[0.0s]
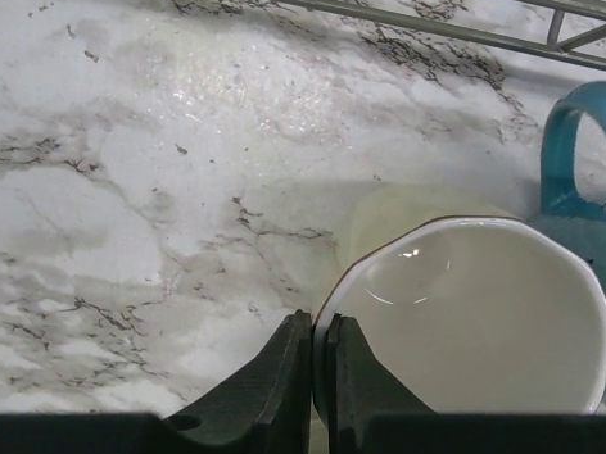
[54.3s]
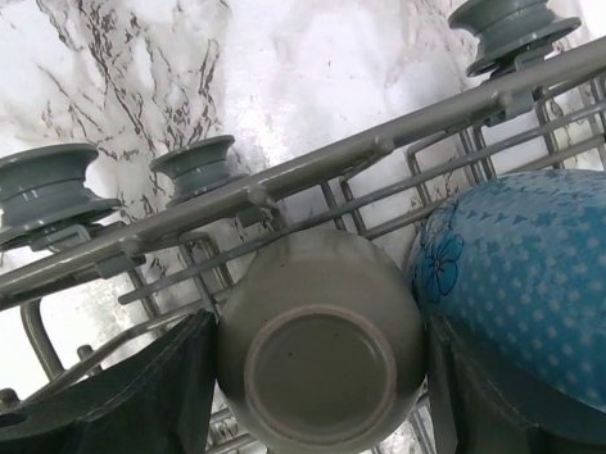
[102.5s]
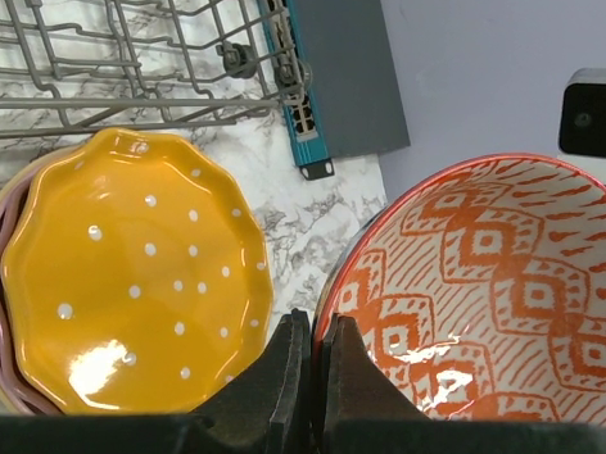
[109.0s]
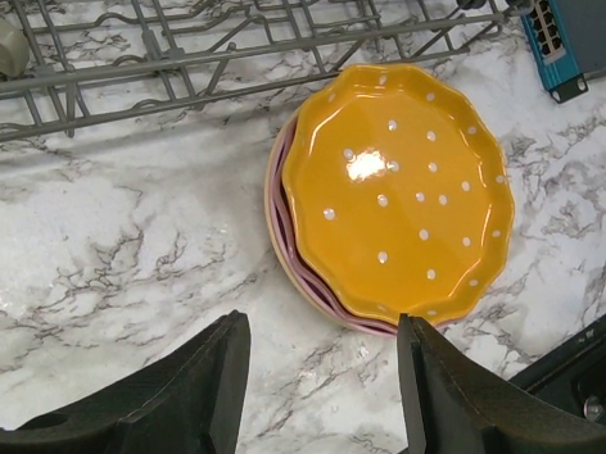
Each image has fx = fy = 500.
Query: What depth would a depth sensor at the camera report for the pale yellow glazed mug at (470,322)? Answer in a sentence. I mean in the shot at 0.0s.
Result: From where the picture was taken, the pale yellow glazed mug at (470,322) is about 18.6 centimeters away.
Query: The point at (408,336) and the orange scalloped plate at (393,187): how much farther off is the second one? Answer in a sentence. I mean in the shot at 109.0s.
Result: Seen from the camera, the orange scalloped plate at (393,187) lies further off than the point at (408,336) by about 24.6 centimeters.
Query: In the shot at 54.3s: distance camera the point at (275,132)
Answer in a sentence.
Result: The z-distance from the camera to the point at (275,132) is 20.0 centimeters.
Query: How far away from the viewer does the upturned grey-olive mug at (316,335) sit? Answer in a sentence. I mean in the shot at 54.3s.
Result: The estimated depth of the upturned grey-olive mug at (316,335) from the camera is 12.2 centimeters.
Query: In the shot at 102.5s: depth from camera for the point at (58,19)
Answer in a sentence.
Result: The point at (58,19) is at a depth of 36.0 centimeters.
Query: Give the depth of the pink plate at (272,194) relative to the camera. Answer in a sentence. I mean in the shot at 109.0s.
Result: Relative to the camera, the pink plate at (272,194) sits at a depth of 34.4 centimeters.
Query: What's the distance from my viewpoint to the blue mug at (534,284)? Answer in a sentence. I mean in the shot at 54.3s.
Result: Relative to the camera, the blue mug at (534,284) sits at a depth of 11.2 centimeters.
